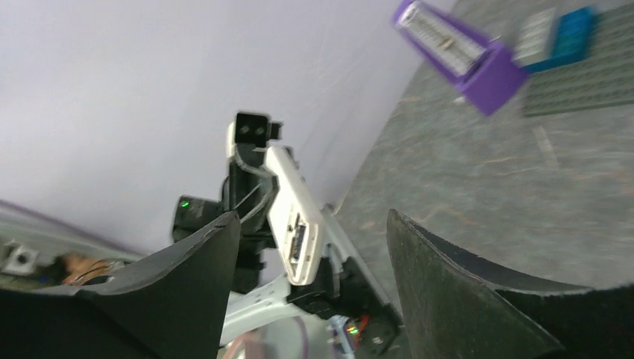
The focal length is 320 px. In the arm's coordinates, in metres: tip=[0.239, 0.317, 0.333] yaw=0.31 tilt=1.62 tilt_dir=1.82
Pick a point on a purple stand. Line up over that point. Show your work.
Purple stand: at (492, 82)
Where the gripper would land: (620, 344)
Offset right in the image ~ 0.048 m (measured in the arm's xy plane; from this camera angle, the point appears left of the landing spot)
Offset up in the image ~ 0.327 m
Image right, in the arm's axes = (cos(yaw), sin(yaw)) = (cos(0.31), sin(0.31)) = (0.952, 0.305)
Image up, in the arm's axes = (-sin(yaw), cos(yaw)) = (-0.305, 0.952)
Move = offset right * image right + offset up * image up = 0.048 * (0.952, 0.305) + 0.327 * (-0.305, 0.952) = (-0.054, 0.326) m
New position = tip + move = (0.239, 0.317) + (-0.054, 0.326) = (0.185, 0.643) m
Distance to move = sqrt((-0.054)**2 + 0.326**2) = 0.330 m
Lined up before moving (within 0.02 m)? 0.330 >= 0.02, so no
